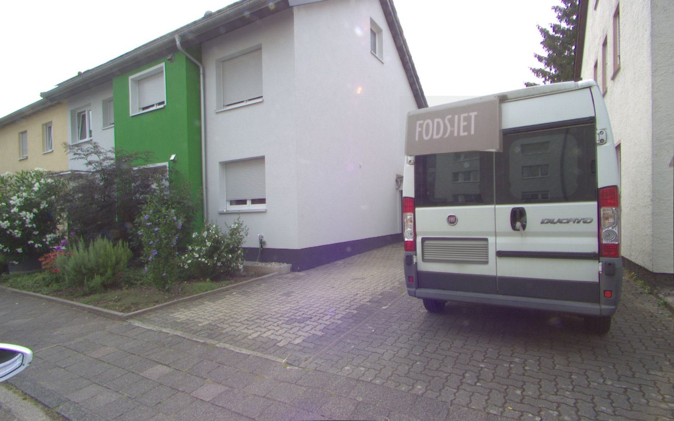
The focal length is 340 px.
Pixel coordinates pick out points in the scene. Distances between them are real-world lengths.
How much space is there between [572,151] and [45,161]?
19.0 meters

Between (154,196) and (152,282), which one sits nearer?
(152,282)

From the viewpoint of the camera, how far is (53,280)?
7.06 metres

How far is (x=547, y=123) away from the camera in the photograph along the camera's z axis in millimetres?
3296

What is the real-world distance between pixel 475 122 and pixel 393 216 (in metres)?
9.56

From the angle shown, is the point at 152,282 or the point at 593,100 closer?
the point at 593,100

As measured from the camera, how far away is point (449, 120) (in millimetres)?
3808

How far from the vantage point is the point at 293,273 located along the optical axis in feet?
25.8

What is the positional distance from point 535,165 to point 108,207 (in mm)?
8635

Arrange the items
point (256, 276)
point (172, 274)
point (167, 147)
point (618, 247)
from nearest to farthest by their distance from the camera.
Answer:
point (618, 247), point (172, 274), point (256, 276), point (167, 147)

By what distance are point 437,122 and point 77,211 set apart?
8.09 m

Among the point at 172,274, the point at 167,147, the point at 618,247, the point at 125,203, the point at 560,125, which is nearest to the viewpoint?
the point at 618,247

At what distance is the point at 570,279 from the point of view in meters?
3.20

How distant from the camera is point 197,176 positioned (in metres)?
9.39

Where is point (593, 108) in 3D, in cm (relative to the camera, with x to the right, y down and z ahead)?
(233, -95, 313)

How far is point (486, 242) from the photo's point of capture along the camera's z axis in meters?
3.52

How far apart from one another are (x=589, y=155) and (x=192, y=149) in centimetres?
880

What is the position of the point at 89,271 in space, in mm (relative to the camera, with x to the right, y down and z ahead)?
(-4568, 962, 6356)

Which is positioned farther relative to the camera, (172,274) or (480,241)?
(172,274)

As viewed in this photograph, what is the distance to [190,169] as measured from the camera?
30.2ft

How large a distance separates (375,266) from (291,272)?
6.95 ft

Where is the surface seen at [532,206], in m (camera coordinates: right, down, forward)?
(1.89, -0.10, 3.33)

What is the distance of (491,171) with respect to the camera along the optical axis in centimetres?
354
